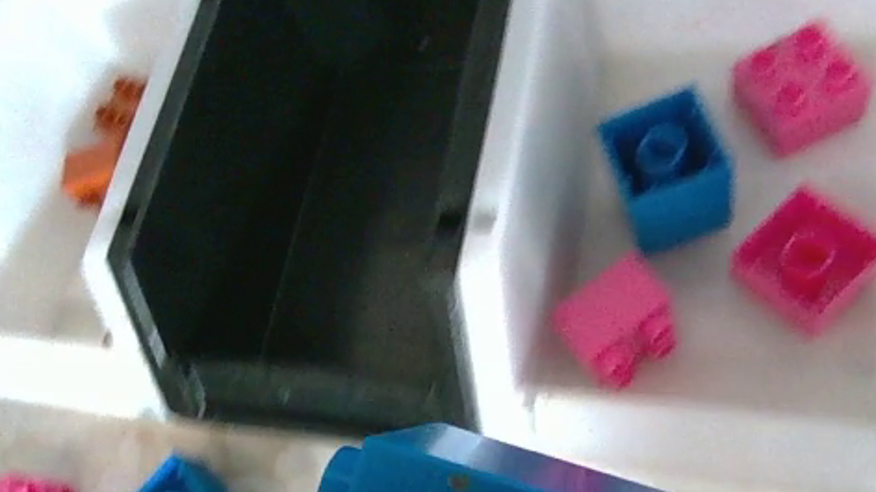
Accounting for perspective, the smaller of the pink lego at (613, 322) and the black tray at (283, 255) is the pink lego.
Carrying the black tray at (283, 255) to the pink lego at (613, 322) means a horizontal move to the right in the frame.
